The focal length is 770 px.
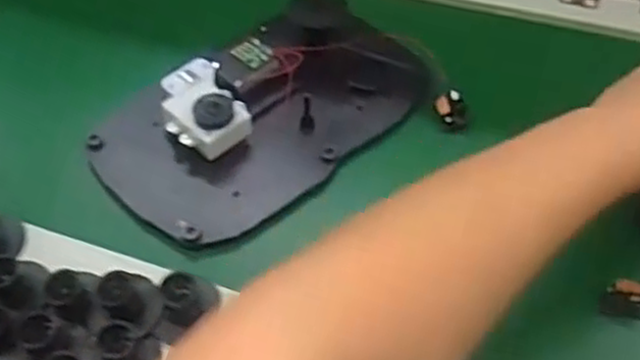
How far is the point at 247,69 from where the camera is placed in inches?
20.65

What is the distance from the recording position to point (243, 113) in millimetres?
490

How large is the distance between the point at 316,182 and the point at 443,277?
0.654 feet

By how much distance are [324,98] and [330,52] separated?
1.36 inches

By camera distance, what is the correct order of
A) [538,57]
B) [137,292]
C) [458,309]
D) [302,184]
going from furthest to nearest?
[538,57] → [302,184] → [137,292] → [458,309]

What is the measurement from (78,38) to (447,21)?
0.475m

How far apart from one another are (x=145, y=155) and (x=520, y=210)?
0.265m

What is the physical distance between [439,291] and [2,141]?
69.4cm

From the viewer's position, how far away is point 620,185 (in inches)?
14.29

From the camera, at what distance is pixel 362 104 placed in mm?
527

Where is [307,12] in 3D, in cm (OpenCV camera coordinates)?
(-0.9, -11.5, 53.1)

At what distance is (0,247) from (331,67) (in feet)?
0.805

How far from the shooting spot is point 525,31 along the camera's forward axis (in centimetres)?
57.5

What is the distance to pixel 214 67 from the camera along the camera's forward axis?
20.20 inches

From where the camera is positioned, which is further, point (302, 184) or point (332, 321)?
point (302, 184)

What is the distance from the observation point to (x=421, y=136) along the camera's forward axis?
1.717 ft

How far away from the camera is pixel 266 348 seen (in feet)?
0.799

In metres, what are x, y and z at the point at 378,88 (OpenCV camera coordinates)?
(0.040, -0.063, 0.534)

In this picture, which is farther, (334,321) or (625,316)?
(625,316)

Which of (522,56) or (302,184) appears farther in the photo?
(522,56)

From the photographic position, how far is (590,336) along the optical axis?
43.1 cm

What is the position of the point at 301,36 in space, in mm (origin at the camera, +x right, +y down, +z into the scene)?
(-14, -100, 537)

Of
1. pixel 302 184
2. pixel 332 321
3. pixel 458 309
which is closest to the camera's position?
pixel 332 321
